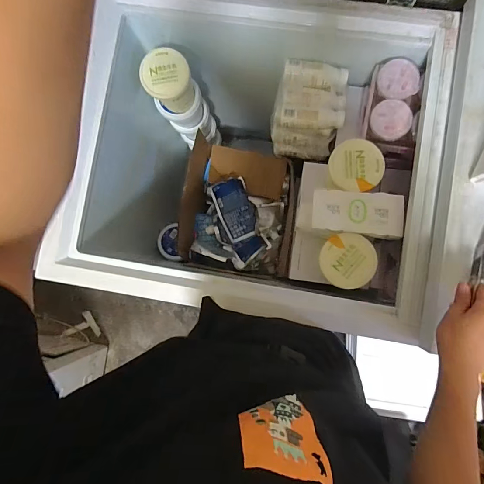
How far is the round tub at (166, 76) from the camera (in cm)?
84.1
